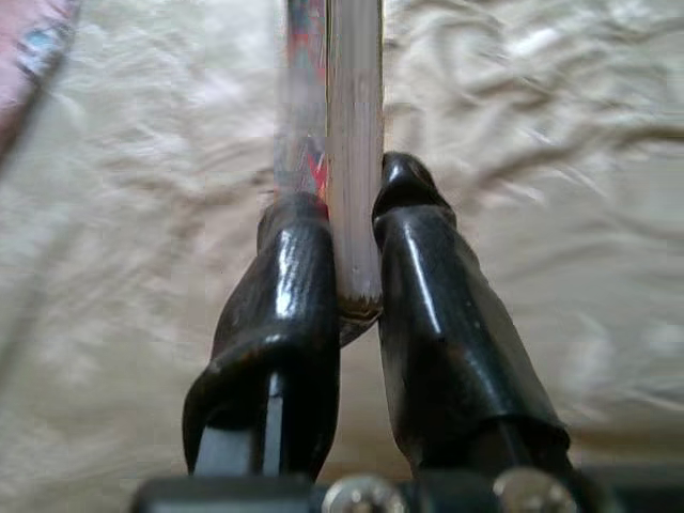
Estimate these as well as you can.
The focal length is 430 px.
- measured depth of the point at (184, 27): 621 mm
- nearer of the point at (221, 47) and the point at (229, 175): the point at (229, 175)
- the point at (540, 216) observed depth: 392 mm
- distance camera to the point at (230, 47): 583 mm
- point-to-point distance the point at (221, 47)–the point at (540, 216): 471 mm
- camera-to-point at (617, 26) distance: 508 mm
- true distance the point at (617, 26) to the point at (229, 175): 497 mm
